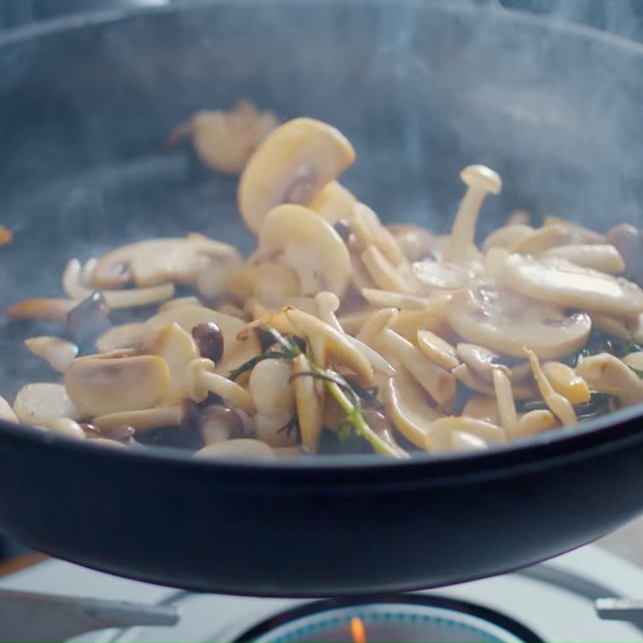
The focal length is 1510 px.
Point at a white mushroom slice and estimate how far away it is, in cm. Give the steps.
Location: (157, 263)
Opposite edges: (95, 272), (235, 248)
Size in pixels = √((235 − 95)² + (272 − 248)²) = 142 px
Actual size ≈ 4.9 cm
Depth = focal length × actual size ÷ size in pixels = 1510 × 4.9 ÷ 142 = 52.1 cm
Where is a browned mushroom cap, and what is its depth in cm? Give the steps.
Location: (292, 167)
Opposite edges: (239, 208), (340, 132)
Size in pixels = √((340 − 239)² + (208 − 132)²) = 126 px
Actual size ≈ 4.4 cm
Depth = focal length × actual size ÷ size in pixels = 1510 × 4.4 ÷ 126 = 52.7 cm
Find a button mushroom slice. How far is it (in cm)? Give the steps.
Location: (515, 323)
Opposite edges: (451, 309), (586, 339)
Size in pixels = √((586 − 451)² + (339 − 309)²) = 138 px
Actual size ≈ 4.2 cm
Depth = focal length × actual size ÷ size in pixels = 1510 × 4.2 ÷ 138 = 46.0 cm
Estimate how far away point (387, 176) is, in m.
0.58
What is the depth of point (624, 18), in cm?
58.7
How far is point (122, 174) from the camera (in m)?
0.57
